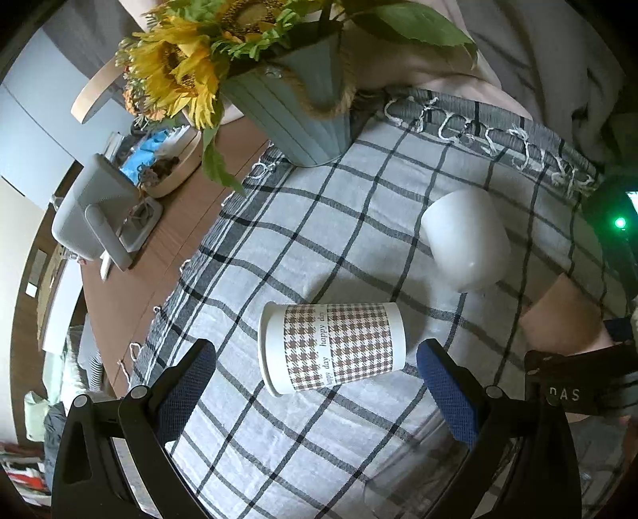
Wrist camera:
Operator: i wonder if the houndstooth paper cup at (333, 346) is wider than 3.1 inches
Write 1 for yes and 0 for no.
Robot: 0
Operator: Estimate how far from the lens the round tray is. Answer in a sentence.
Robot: The round tray sits 15.0 inches from the camera.
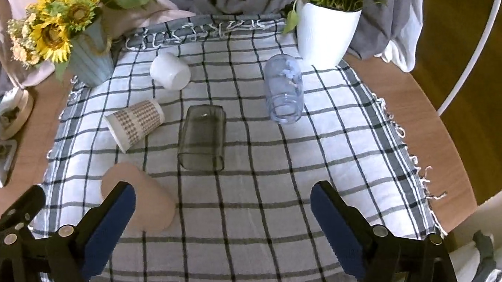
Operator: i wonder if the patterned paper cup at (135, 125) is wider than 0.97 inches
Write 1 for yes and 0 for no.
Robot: 1
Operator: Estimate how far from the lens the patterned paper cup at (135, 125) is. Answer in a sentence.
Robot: The patterned paper cup at (135, 125) sits 13.8 inches from the camera.
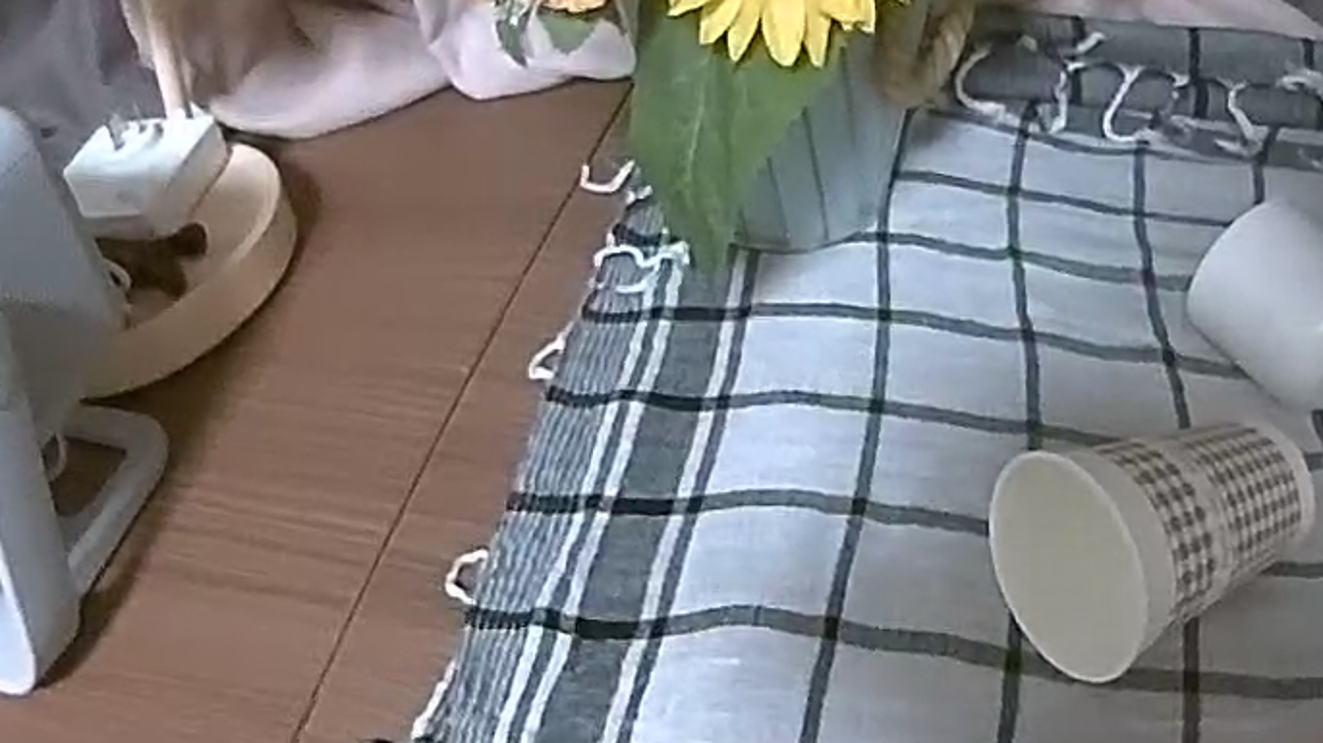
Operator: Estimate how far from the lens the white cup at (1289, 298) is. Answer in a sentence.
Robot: The white cup at (1289, 298) sits 16.5 inches from the camera.
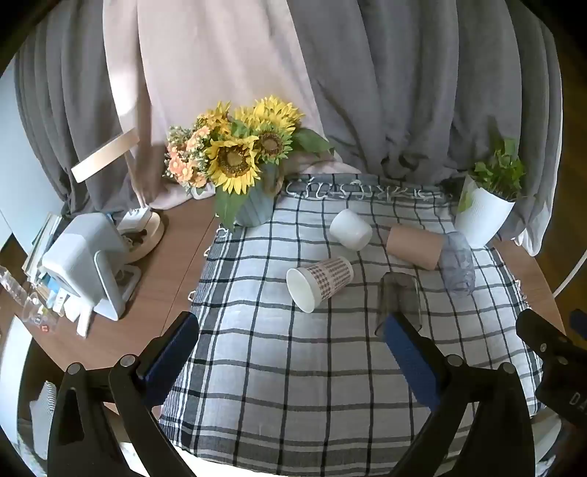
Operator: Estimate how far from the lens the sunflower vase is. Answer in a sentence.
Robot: The sunflower vase sits 18.1 inches from the camera.
